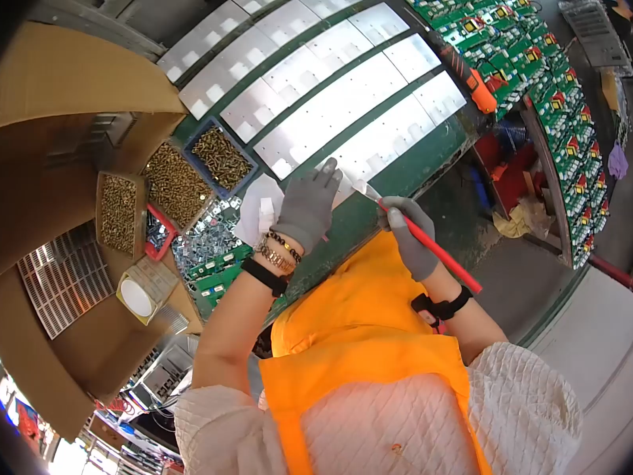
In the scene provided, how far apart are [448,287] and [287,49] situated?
1.754 feet

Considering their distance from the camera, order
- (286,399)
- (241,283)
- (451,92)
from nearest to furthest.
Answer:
(286,399)
(241,283)
(451,92)

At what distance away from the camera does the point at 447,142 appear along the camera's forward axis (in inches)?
17.34

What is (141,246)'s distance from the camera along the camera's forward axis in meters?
0.431

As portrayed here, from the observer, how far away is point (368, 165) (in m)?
0.440

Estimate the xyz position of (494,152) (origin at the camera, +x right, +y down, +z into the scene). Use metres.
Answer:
(0.808, -0.386, 0.842)

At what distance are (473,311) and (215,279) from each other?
1.718 ft

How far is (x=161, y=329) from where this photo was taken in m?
0.576

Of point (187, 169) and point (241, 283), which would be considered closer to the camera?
point (241, 283)

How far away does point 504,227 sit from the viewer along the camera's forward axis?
99.8 centimetres

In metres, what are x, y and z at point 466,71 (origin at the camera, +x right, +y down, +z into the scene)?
(0.319, -0.357, 0.357)

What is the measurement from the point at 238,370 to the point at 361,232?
1.195 feet

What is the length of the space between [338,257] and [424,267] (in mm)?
206

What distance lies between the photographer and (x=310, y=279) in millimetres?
542

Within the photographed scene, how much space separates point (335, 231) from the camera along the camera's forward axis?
51.1 cm

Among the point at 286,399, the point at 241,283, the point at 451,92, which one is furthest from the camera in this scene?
the point at 451,92

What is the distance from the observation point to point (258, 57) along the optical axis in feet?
1.193

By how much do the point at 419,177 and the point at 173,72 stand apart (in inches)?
22.55

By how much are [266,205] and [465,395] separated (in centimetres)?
45.2

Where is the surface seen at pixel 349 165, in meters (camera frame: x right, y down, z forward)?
(0.060, -0.135, 0.439)

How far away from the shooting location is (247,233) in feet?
1.448

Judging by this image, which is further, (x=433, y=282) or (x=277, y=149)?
(x=277, y=149)
